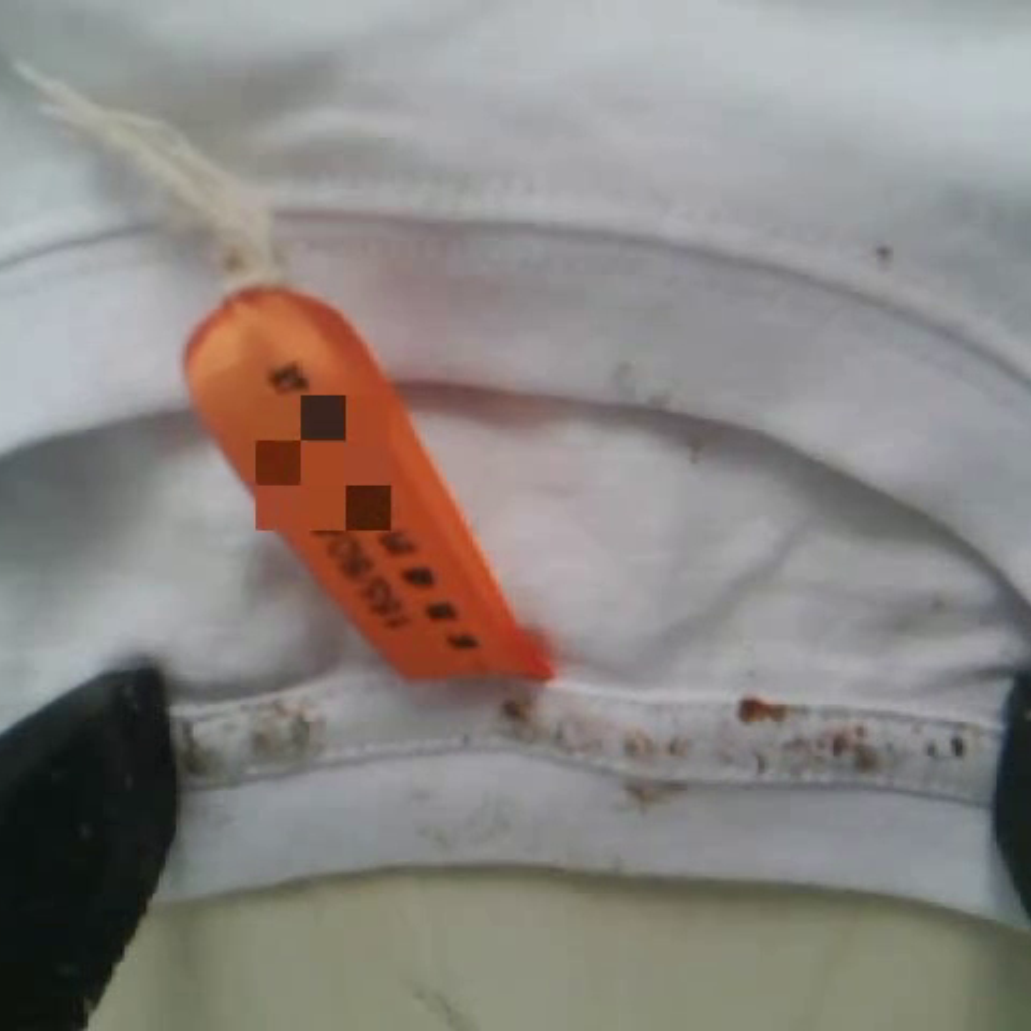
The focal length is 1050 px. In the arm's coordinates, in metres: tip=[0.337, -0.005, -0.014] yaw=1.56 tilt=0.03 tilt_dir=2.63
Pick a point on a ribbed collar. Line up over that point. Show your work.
Ribbed collar: pixel (628, 752)
Where the gripper would land: (593, 721)
Gap right in the image ≈ 0.004 m
Gap up in the image ≈ -0.004 m
Image right, in the arm's axes = (cos(yaw), sin(yaw)) = (cos(1.56), sin(1.56)) = (0.011, 1.000)
Image up, in the arm's axes = (-sin(yaw), cos(yaw)) = (-1.000, 0.011)
Move = gap right · image right + gap up · image up = 0.004 · (0.011, 1.000) + (-0.004) · (-1.000, 0.011) = (0.004, 0.004) m
Goal = tip + move = (0.337, -0.005) + (0.004, 0.004) = (0.341, -0.001) m
Length of the move = √(0.004² + 0.004²) = 0.006 m
Lined up to begin with (within 0.02 m)? 0.006 < 0.02, so yes
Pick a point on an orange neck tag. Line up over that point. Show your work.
Orange neck tag: pixel (359, 495)
Where the gripper would land: (593, 721)
Gap right in the image ≈ -0.023 m
Gap up in the image ≈ 0.033 m
Image right, in the arm's axes = (cos(yaw), sin(yaw)) = (cos(1.56), sin(1.56)) = (0.011, 1.000)
Image up, in the arm's axes = (-sin(yaw), cos(yaw)) = (-1.000, 0.011)
Move = gap right · image right + gap up · image up = -0.023 · (0.011, 1.000) + 0.033 · (-1.000, 0.011) = (-0.033, -0.023) m
Goal = tip + move = (0.337, -0.005) + (-0.033, -0.023) = (0.304, -0.028) m
Length of the move = √((-0.033)² + (-0.023)²) = 0.040 m
Lined up to begin with (within 0.02 m)? 0.040 ≥ 0.02, so no
